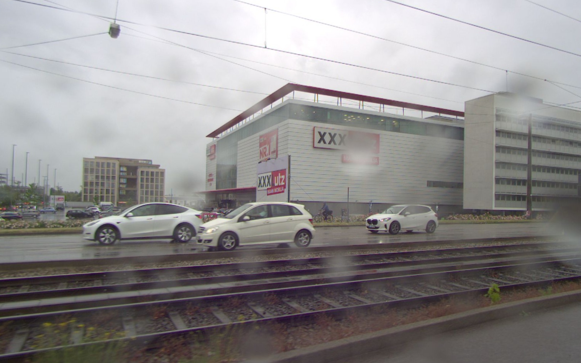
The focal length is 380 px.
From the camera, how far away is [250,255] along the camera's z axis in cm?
1107

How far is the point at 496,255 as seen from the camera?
12258mm

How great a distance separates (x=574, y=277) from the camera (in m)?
7.94

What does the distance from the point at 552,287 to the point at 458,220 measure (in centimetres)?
3135

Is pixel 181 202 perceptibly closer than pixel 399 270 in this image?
No

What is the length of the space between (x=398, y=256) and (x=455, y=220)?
27099 millimetres

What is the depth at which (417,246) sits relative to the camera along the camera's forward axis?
1425cm

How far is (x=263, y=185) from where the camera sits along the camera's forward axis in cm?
3897

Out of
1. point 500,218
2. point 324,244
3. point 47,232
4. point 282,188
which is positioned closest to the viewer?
point 324,244

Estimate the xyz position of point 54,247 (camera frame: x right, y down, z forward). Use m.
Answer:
(-7.87, 2.11, 12.26)

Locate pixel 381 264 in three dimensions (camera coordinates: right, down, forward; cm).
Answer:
(237, 209, 995)

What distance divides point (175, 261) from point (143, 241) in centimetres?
528

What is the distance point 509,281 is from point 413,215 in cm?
1293

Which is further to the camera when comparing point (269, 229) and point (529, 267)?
point (269, 229)

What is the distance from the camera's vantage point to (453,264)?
32.6 ft

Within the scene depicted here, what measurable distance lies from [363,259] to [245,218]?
159 inches

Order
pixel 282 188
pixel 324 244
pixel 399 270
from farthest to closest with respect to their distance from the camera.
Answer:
pixel 282 188 > pixel 324 244 > pixel 399 270

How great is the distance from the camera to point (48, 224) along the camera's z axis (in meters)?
25.4

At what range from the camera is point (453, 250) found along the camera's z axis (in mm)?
13362

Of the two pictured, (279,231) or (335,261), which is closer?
(335,261)

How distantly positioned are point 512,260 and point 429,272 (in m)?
3.84

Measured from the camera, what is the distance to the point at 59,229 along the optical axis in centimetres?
2141

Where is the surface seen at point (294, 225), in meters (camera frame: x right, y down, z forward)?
(0.11, 1.50, 13.29)
